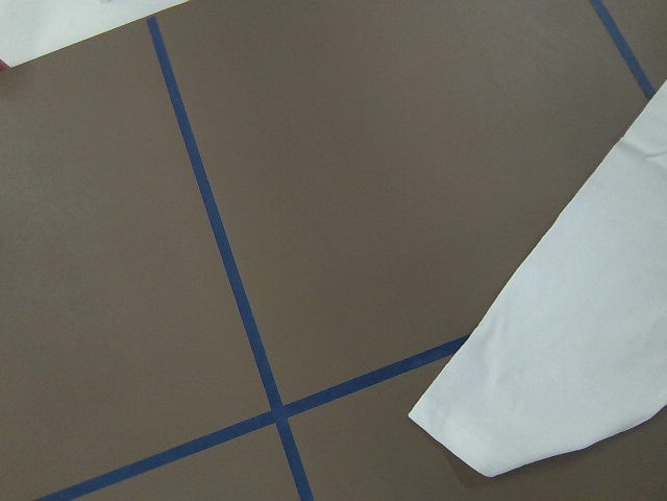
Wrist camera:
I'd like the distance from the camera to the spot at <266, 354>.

About 15.8 in.

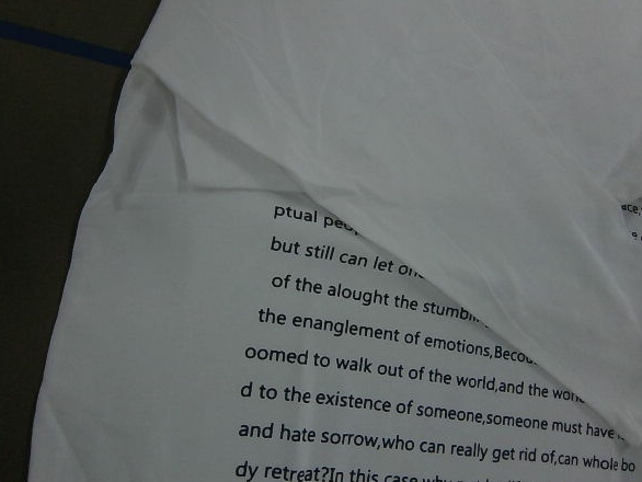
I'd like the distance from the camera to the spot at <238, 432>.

About 11.8 in.

